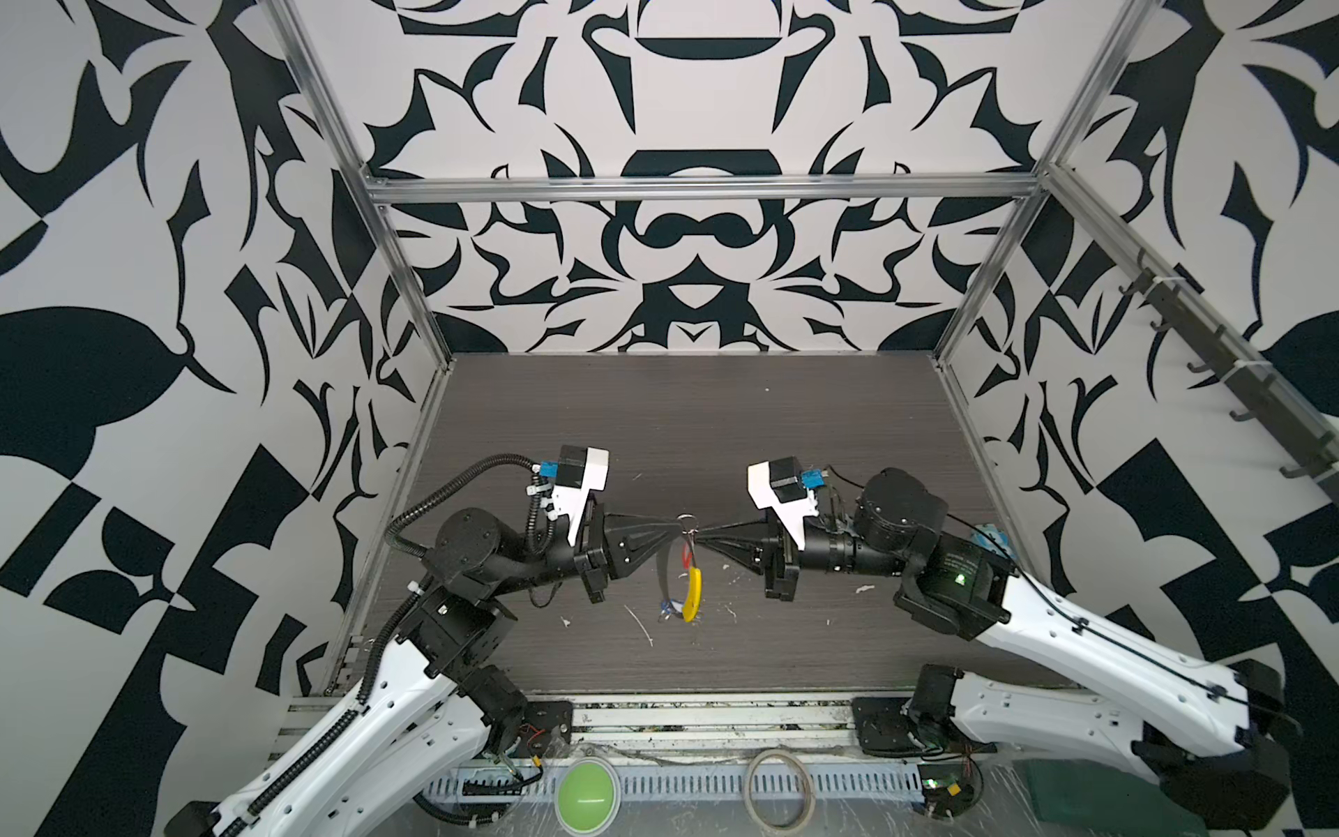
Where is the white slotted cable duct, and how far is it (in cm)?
(822, 779), 72.1 cm
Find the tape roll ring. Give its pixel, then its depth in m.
(811, 794), 0.688 m
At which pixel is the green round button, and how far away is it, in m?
(587, 796), 0.689 m
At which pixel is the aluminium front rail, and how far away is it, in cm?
(651, 727), 76.2 cm
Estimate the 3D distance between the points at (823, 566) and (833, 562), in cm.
1.0
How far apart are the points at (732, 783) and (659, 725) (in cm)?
12.2
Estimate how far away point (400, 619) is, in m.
0.510
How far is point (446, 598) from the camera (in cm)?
51.2
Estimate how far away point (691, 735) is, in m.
0.758
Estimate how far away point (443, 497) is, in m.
0.410
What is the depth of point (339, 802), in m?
0.502
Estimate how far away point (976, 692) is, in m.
0.629
